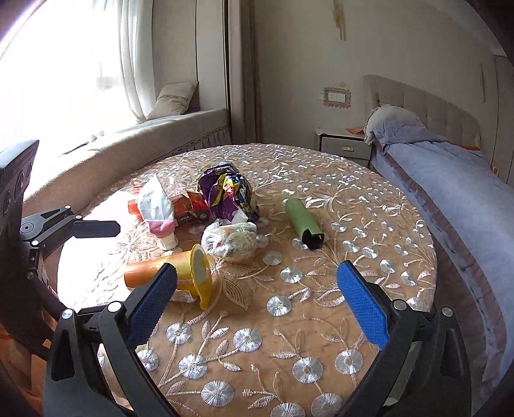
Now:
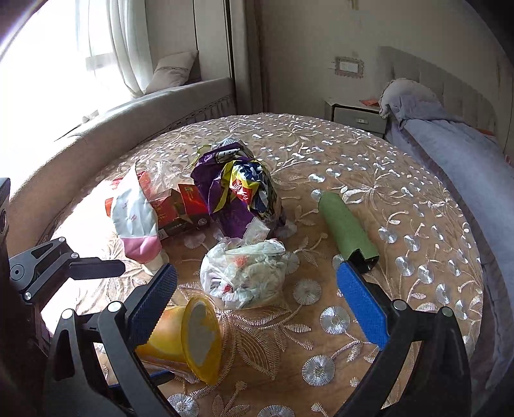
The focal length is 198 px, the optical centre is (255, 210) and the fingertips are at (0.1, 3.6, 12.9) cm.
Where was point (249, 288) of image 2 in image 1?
[231, 243]
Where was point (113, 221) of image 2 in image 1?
[140, 210]
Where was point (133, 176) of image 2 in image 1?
[155, 181]
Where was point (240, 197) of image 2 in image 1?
[229, 194]
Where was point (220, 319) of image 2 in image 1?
[212, 272]
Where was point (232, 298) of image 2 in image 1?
[221, 249]
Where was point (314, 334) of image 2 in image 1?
[276, 282]
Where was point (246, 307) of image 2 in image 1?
[230, 257]
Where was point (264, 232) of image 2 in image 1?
[245, 219]
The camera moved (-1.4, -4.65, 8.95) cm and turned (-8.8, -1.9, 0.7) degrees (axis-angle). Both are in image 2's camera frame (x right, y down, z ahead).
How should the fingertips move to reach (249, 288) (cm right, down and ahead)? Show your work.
In image 1: (231, 243)
Lens distortion: small
Without the rotation = (231, 243) rotated by (8.8, 1.9, -0.7) degrees = (238, 212)
Disparity in y = 212 - 288 = -76 px
Pixels from centre = 212 - 210 = 2 px
Depth = (focal length × move down - pixels from centre × move ahead) / disparity = (198 × (-4.65) - 2 × 8.95) / (-76) = (-920.7 - 17.9) / (-76) = -938.6 / (-76) = 12.3 cm
Right of the camera ≈ -0.5 cm
Down from the camera ≈ 5.2 cm
From the fingertips = (right, down, depth) - fingertips = (-0.5, 5.2, 12.3) - (0.1, 3.6, 12.9) = (-0.6, 1.6, -0.6) cm
If I closed now, would that point be between the fingertips? maybe
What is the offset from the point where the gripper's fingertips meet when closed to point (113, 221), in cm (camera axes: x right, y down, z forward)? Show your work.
In image 1: (140, 210)
Lens distortion: large, but it has little effect on this depth
Without the rotation = (140, 210) rotated by (8.8, 1.9, -0.7) degrees = (147, 181)
Disparity in y = 181 - 221 = -40 px
Pixels from centre = 181 - 210 = -29 px
Depth = (focal length × move down - pixels from centre × move ahead) / disparity = (198 × (-4.65) - (-29) × 8.95) / (-40) = (-920.7 - (-259.55)) / (-40) = -661.15 / (-40) = 16.5 cm
Right of the camera ≈ -14.6 cm
Down from the camera ≈ 1.1 cm
From the fingertips = (right, down, depth) - fingertips = (-14.6, 1.1, 16.5) - (0.1, 3.6, 12.9) = (-14.7, -2.5, 3.6) cm
If I closed now, would that point be between the fingertips? no
